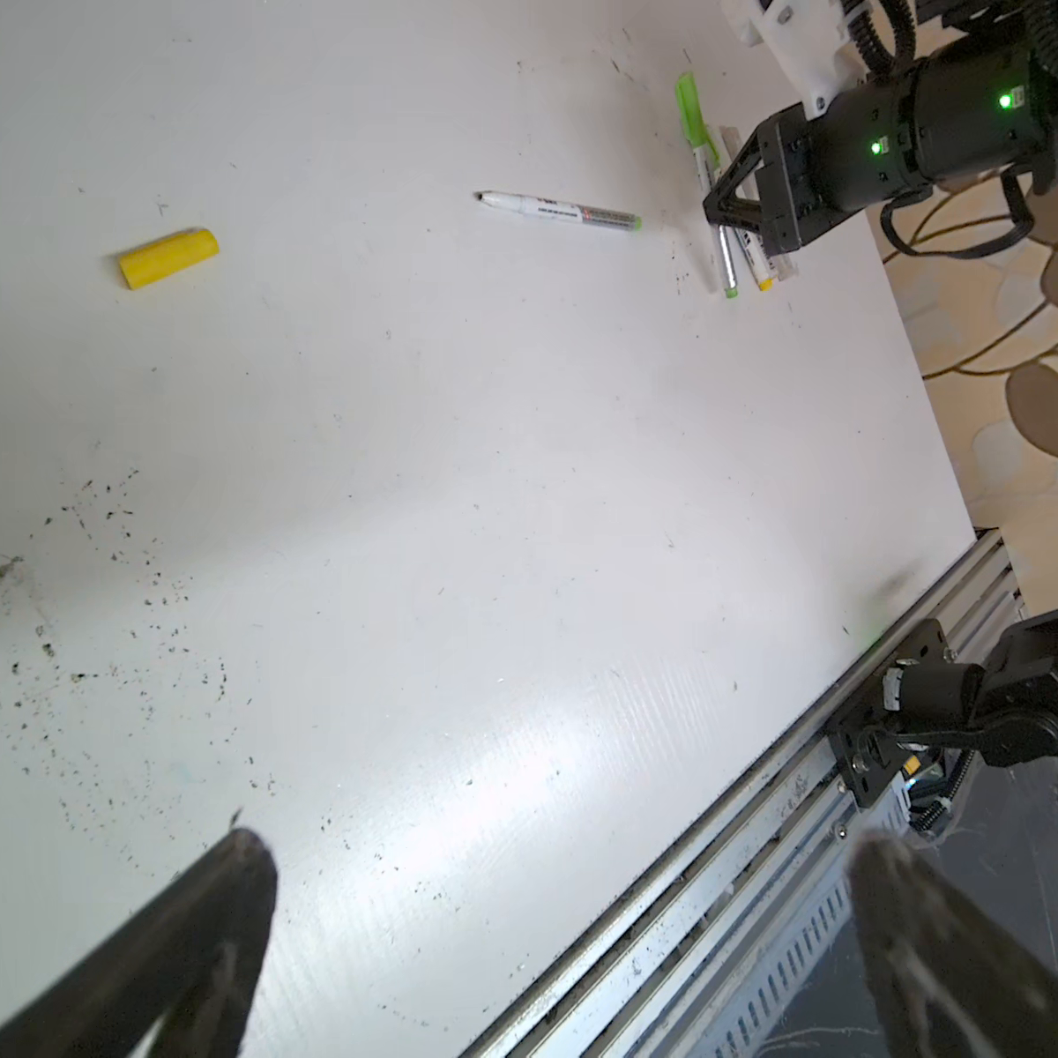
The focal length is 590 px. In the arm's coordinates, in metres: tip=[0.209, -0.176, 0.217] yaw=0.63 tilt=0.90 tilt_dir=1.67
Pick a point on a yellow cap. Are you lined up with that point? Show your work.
Yellow cap: at (151, 262)
Going straight down, the gripper lands at: (301, 768)
Offset right in the picture ≈ -0.085 m
Offset up in the picture ≈ 0.198 m
Picture right, in the arm's axes = (cos(yaw), sin(yaw)) = (cos(0.63), sin(0.63)) = (0.808, 0.589)
Picture up, in the arm's axes = (-sin(yaw), cos(yaw)) = (-0.589, 0.808)
Move = offset right × picture right + offset up × picture up = -0.085 × (0.808, 0.589) + 0.198 × (-0.589, 0.808) = (-0.185, 0.110) m
Goal = tip + move = (0.209, -0.176) + (-0.185, 0.110) = (0.024, -0.066) m
Length of the move = √((-0.185)² + 0.110²) = 0.215 m
Lined up (within 0.02 m)? 0.215 ≥ 0.02, so no
